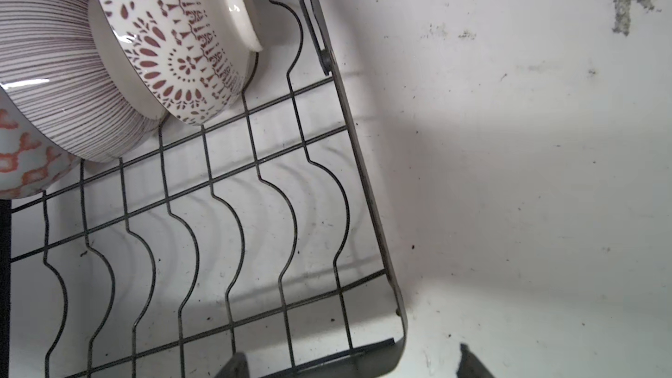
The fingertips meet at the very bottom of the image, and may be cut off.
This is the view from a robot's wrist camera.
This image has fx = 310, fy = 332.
| offset from gripper axis to the white bowl at <27, 4> | left: 16.4 centimeters and up: 9.5 centimeters |
| the dish rack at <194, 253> side relative to gripper (left/right) | left |
| remaining stroke from the jaw tips to the dish rack | 11.8 centimeters |
